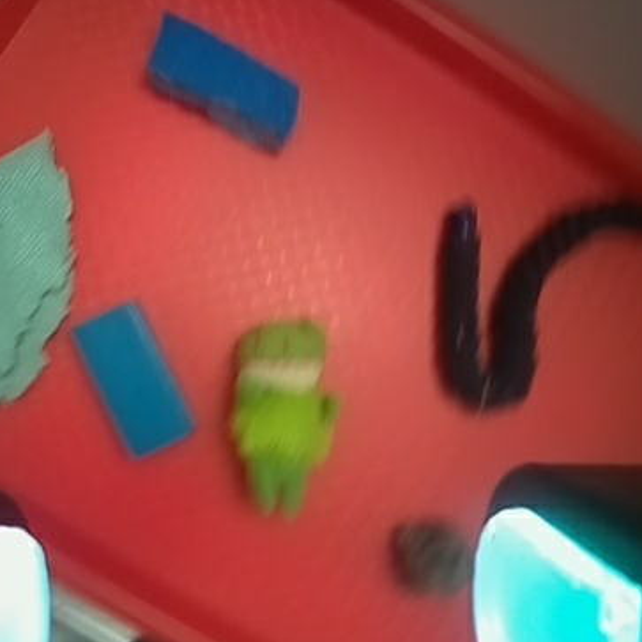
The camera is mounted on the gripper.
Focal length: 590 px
the sponge actual length: 78 millimeters.
the sponge est. width: 36 millimeters.
range to the sponge: 280 millimeters.
